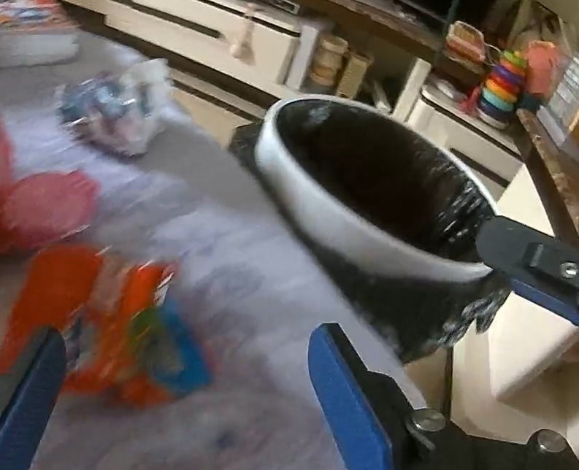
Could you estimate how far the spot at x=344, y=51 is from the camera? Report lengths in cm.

131.4 cm.

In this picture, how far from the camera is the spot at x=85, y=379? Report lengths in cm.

13.6 cm.

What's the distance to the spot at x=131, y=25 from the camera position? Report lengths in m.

1.378 m.

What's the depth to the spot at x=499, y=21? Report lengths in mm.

1366 mm.

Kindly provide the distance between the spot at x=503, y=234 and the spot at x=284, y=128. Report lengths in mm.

204 mm.

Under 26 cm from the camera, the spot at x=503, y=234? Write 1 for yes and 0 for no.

1

